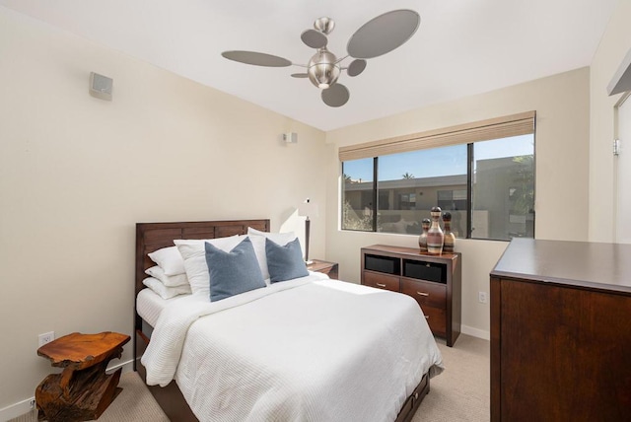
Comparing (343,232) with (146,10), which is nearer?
(146,10)

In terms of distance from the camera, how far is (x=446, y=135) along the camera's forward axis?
10.1 feet

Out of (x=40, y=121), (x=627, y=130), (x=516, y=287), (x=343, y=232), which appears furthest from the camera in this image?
(x=343, y=232)

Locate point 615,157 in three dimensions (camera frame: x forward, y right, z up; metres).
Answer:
(1.73, 1.98, 0.35)

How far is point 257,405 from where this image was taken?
1073 millimetres

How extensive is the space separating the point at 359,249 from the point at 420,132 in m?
1.81

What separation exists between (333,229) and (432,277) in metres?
1.76

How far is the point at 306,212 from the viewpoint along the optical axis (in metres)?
3.54

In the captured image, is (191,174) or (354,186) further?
(354,186)

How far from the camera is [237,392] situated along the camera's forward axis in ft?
3.90

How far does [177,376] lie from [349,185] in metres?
3.30

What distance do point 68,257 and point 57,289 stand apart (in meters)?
0.23

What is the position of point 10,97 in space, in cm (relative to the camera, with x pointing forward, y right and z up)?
(174, -203, 76)

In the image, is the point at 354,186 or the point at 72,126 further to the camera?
the point at 354,186

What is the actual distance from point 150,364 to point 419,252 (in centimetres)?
262

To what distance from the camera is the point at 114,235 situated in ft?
7.12

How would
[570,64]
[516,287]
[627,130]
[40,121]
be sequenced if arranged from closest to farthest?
[516,287] → [627,130] → [40,121] → [570,64]

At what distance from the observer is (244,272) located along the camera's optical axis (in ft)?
6.66

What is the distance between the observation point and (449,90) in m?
2.80

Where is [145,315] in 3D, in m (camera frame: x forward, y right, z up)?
(2.06, -1.34, -0.82)

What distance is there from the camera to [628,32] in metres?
1.49

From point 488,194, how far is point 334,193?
2077 millimetres

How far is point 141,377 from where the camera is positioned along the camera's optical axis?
83.0 inches
